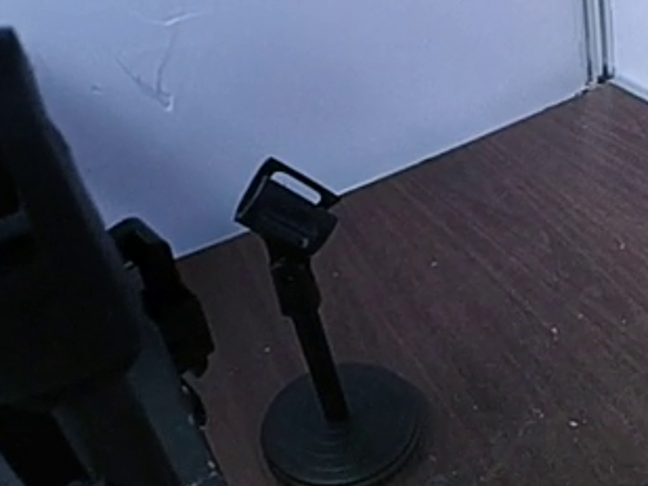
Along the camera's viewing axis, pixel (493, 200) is 66.1 cm out.
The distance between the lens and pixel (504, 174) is 68.7 cm.
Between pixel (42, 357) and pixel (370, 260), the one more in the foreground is pixel (42, 357).
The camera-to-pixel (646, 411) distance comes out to 43.9 cm.
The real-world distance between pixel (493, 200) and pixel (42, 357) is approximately 61.1 cm.
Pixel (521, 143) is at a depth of 72.3 cm.
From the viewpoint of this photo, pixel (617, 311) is 51.7 cm away.
